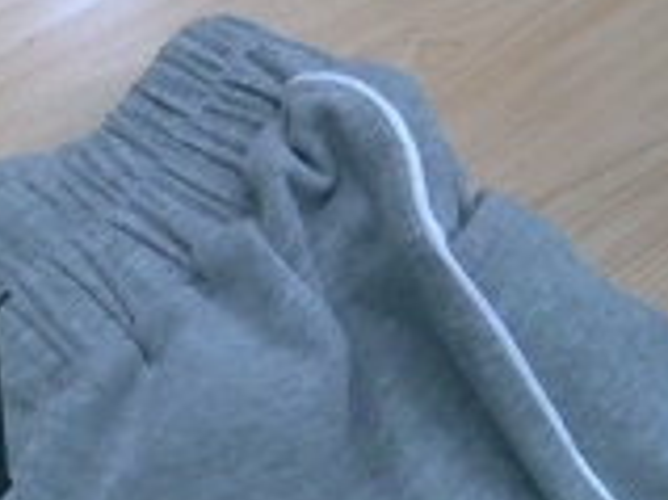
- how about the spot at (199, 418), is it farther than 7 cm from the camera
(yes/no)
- yes
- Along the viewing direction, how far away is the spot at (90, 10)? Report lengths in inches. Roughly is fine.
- 11 in from the camera.
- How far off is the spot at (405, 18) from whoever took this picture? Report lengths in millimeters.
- Roughly 307 mm from the viewpoint.
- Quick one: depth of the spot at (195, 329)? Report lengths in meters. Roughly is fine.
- About 0.17 m.
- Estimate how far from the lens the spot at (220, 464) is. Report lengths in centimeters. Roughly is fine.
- That's 14 cm.
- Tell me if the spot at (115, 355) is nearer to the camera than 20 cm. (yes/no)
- yes
